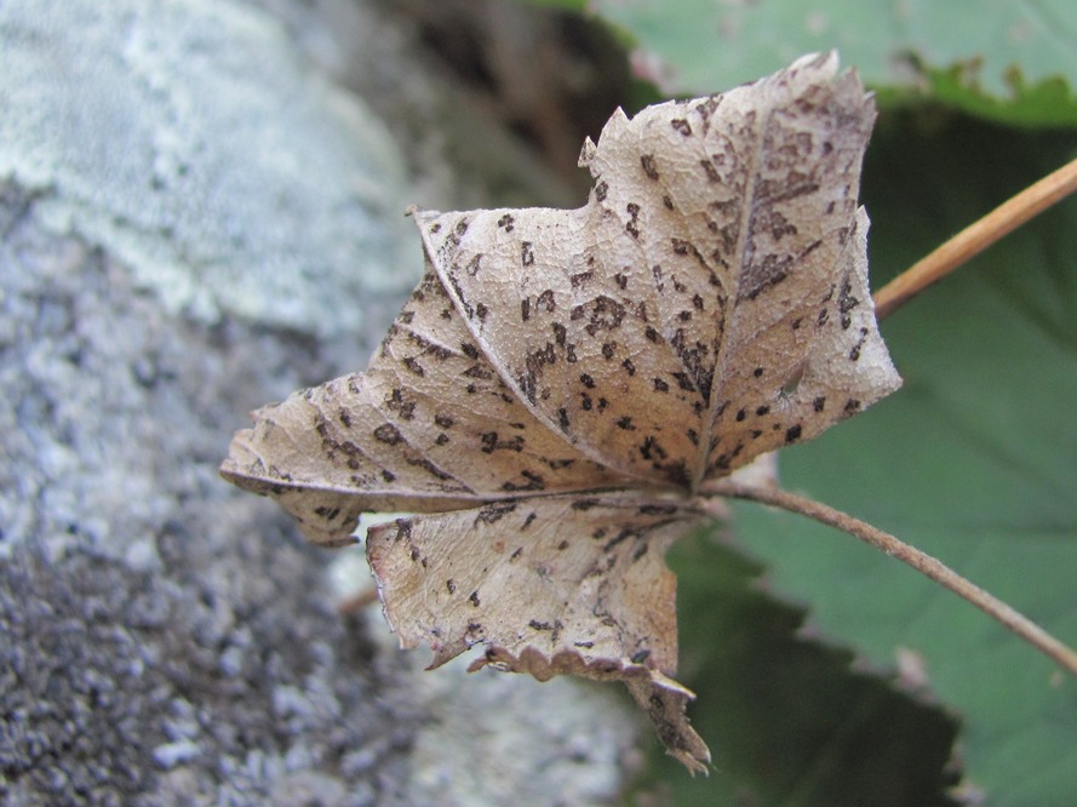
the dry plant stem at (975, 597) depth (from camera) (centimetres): 8.8
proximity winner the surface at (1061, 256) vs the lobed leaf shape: lobed leaf shape
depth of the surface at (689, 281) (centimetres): 8.5
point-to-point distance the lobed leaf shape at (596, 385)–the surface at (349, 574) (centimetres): 3.8
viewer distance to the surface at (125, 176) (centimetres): 11.4
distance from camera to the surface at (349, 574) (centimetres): 11.5
